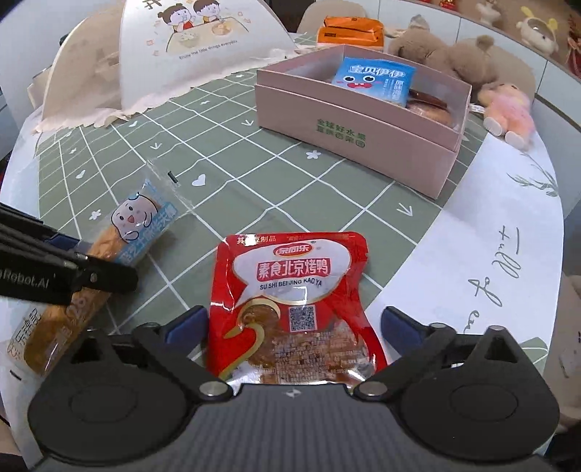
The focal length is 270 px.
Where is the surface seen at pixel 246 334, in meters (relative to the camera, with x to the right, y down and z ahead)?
(-0.022, 0.042, 0.123)

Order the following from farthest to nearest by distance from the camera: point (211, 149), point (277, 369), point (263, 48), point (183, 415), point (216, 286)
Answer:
point (263, 48) → point (211, 149) → point (216, 286) → point (277, 369) → point (183, 415)

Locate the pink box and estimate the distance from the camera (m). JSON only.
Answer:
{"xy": [362, 134], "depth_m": 0.211}

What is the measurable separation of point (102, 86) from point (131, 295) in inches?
24.46

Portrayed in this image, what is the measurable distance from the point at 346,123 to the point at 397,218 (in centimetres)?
9.2

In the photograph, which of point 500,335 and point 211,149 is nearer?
point 500,335

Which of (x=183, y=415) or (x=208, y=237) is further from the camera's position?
(x=208, y=237)

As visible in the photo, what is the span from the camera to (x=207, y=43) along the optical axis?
369 millimetres

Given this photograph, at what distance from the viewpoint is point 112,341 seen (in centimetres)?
7.1

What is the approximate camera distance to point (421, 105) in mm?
248

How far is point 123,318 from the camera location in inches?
5.93

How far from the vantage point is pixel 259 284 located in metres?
0.136

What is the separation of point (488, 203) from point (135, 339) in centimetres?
28.8

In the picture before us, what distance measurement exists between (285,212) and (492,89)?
43.0 cm

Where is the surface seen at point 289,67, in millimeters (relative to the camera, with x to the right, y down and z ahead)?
(-4, -200, 257)

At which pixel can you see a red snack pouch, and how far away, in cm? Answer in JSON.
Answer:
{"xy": [293, 301], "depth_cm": 13.0}

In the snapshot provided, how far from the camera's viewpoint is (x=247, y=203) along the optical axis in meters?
0.208

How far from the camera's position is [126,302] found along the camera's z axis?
0.157 meters

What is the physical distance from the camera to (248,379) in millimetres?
112
